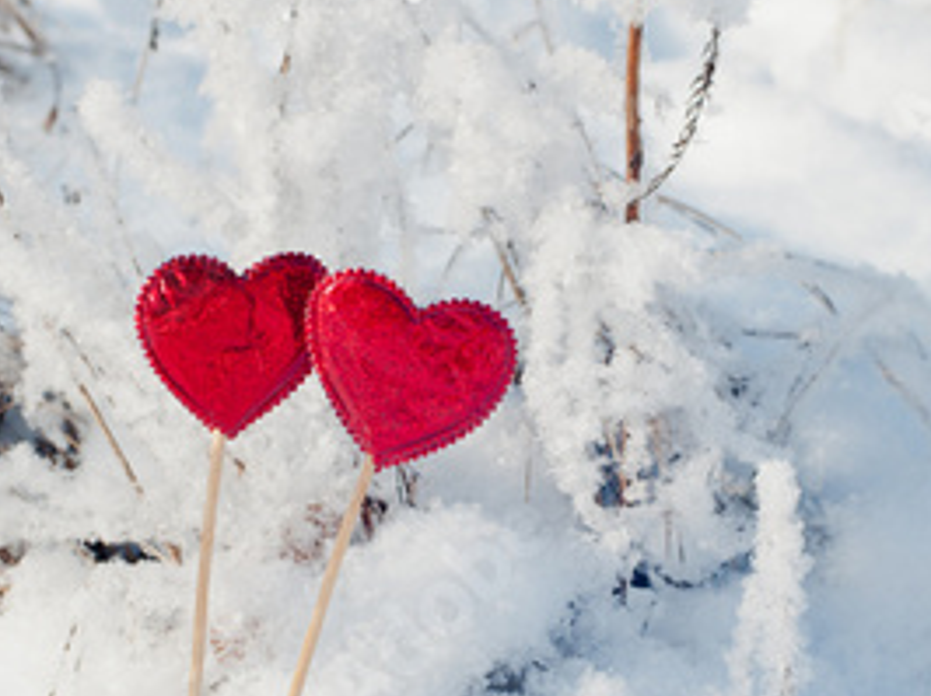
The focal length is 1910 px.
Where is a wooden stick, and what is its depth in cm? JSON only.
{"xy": [197, 655], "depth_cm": 48.7}
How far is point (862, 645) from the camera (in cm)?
61.2
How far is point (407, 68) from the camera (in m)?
0.578
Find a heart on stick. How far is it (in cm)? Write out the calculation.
Position in the image: (407, 365)
Endpoints: (309, 320), (495, 407)
Span in pixels = sqrt((495 - 309)**2 + (407 - 320)**2) = 205 px
Physical span ~ 5.1 cm
Depth = focal length * physical span / span in pixels = 1910 * 5.1 / 205 = 47.5 cm
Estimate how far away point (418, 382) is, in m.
0.474
